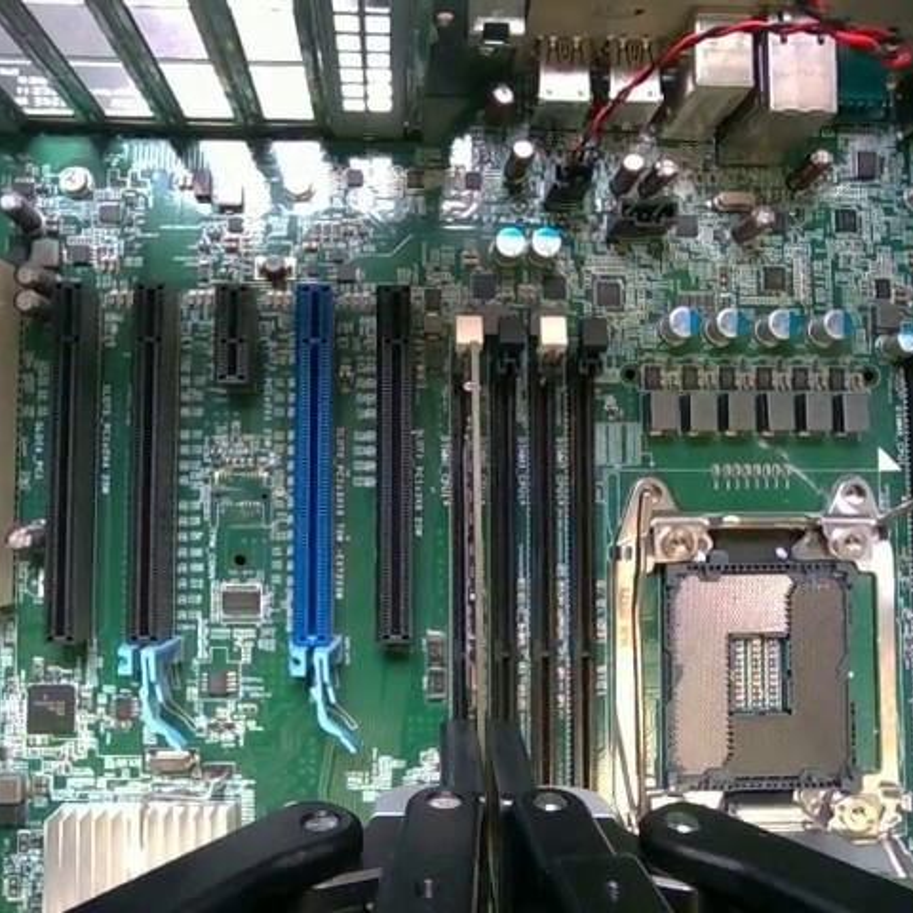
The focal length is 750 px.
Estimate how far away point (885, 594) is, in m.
0.200
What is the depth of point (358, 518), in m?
0.196
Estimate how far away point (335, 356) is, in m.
0.198
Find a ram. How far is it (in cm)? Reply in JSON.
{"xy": [468, 514], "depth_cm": 19.5}
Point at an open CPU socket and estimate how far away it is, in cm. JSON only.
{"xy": [761, 657], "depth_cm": 19.7}
